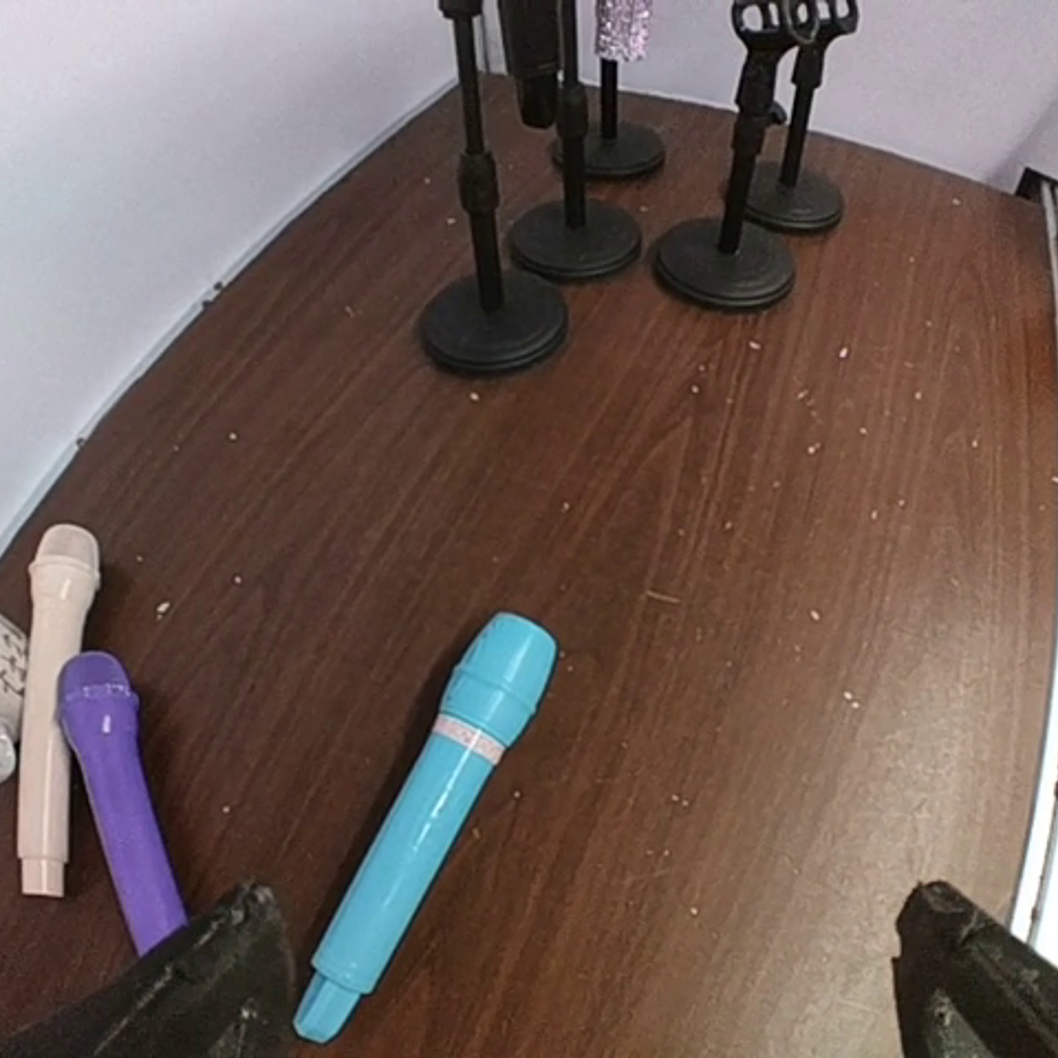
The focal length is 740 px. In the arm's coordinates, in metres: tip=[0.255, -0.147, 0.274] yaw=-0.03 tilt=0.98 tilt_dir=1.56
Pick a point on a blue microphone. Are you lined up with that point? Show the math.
Blue microphone: at (494, 693)
Spot straight below the gripper: (613, 958)
Error right in the picture ≈ -0.056 m
Error up in the picture ≈ 0.122 m
Picture right, in the arm's axes = (cos(yaw), sin(yaw)) = (cos(-0.03), sin(-0.03)) = (1.000, -0.030)
Picture up, in the arm's axes = (-sin(yaw), cos(yaw)) = (0.030, 1.000)
Move = error right × picture right + error up × picture up = -0.056 × (1.000, -0.030) + 0.122 × (0.030, 1.000) = (-0.052, 0.124) m
Target = tip + move = (0.255, -0.147) + (-0.052, 0.124) = (0.203, -0.023) m
Distance to move = √((-0.052)² + 0.124²) = 0.134 m
Lined up (within 0.02 m)? 0.134 ≥ 0.02, so no
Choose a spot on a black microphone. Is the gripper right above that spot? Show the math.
Black microphone: at (545, 38)
Spot straight below the gripper: (613, 958)
Error right in the picture ≈ -0.027 m
Error up in the picture ≈ 0.397 m
Picture right, in the arm's axes = (cos(yaw), sin(yaw)) = (cos(-0.03), sin(-0.03)) = (1.000, -0.030)
Picture up, in the arm's axes = (-sin(yaw), cos(yaw)) = (0.030, 1.000)
Move = error right × picture right + error up × picture up = -0.027 × (1.000, -0.030) + 0.397 × (0.030, 1.000) = (-0.015, 0.398) m
Target = tip + move = (0.255, -0.147) + (-0.015, 0.398) = (0.240, 0.251) m
Distance to move = √((-0.015)² + 0.398²) = 0.398 m
Lined up (within 0.02 m)? 0.398 ≥ 0.02, so no
